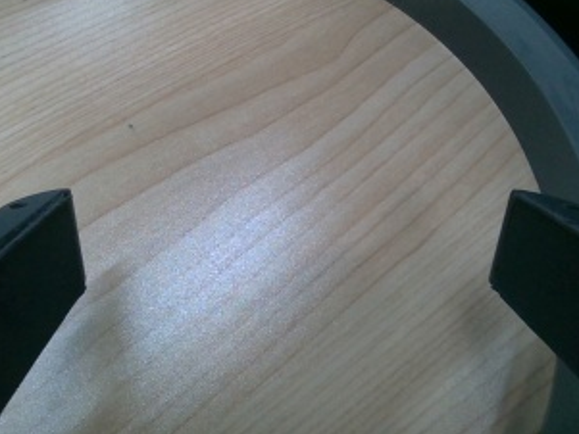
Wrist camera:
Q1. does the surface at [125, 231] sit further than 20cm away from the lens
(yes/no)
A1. no

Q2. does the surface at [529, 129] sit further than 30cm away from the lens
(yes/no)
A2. no

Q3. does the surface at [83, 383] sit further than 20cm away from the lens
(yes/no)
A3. no

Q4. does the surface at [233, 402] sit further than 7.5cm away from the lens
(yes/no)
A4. yes

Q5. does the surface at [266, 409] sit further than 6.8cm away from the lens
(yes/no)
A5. yes

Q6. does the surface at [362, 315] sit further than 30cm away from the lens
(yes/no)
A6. no

